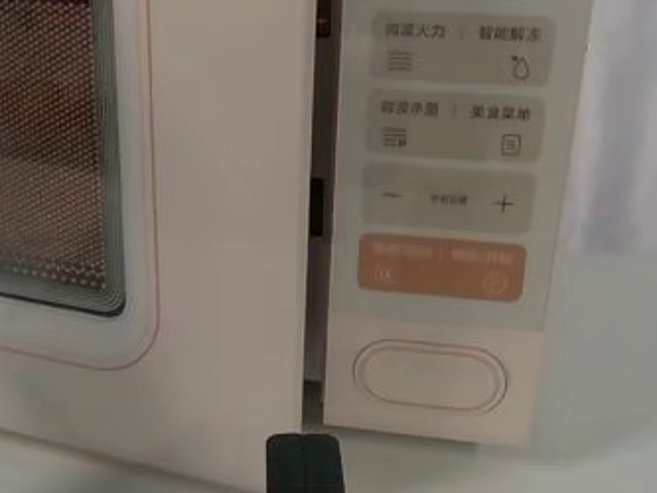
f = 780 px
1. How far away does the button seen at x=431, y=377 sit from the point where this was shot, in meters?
Roughly 0.304 m
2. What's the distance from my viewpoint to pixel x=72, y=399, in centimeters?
Roughly 28.5 cm
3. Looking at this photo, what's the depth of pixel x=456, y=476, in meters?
Roughly 0.318 m
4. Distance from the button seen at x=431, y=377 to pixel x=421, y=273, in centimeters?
Roughly 4.4 cm
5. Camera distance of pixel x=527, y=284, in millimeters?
Roughly 284 mm
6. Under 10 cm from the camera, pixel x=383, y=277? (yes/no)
No
